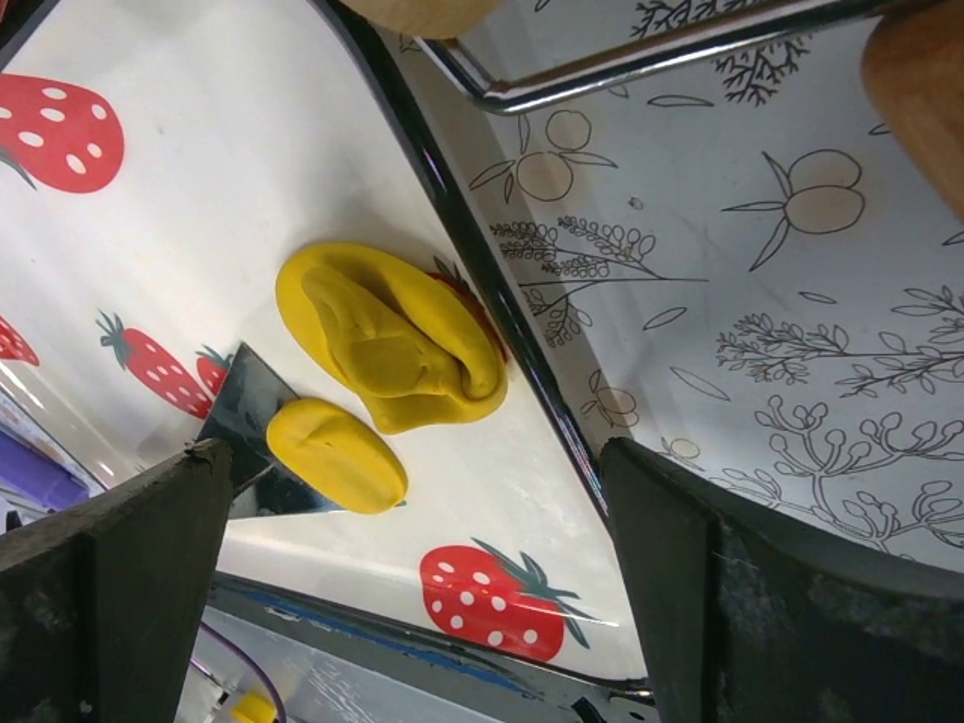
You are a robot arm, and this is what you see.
Where in the image do you see a strawberry tray, and how far from the camera (in centimetres)? -> <226, 166>, 16 cm
